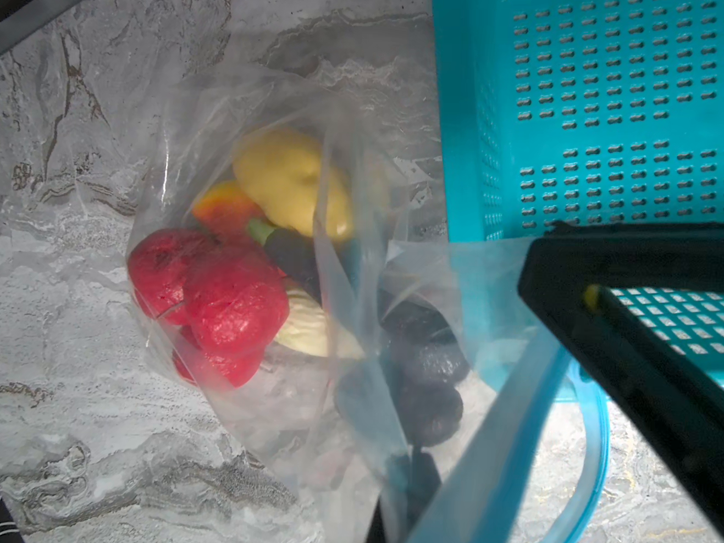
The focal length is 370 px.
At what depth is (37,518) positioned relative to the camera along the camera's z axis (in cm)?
39.7

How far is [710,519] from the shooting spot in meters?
0.056

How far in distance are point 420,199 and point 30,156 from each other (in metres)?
0.328

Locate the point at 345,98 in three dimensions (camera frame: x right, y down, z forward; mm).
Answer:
(-10, -121, 279)

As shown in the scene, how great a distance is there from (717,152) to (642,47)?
8.5cm

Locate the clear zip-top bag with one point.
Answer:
(251, 127)

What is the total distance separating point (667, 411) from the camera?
2.46 inches

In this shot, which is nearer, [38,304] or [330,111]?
[330,111]

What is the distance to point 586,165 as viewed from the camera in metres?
0.240

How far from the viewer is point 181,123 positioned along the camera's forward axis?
0.314 meters

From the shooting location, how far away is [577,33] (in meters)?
0.231

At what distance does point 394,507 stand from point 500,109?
0.822 ft

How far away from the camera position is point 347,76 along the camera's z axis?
0.277 metres

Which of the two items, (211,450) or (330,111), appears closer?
(330,111)

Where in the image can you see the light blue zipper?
[474,470]

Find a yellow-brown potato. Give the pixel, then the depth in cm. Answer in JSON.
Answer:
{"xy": [291, 184], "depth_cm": 25.5}

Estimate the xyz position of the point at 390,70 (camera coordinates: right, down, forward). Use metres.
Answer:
(0.022, -0.139, 0.269)

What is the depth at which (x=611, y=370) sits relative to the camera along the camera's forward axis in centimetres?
7.1

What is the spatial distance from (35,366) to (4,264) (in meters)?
0.087

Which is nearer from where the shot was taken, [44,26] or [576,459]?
[576,459]

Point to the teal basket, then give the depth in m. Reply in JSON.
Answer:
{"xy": [698, 99], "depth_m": 0.216}
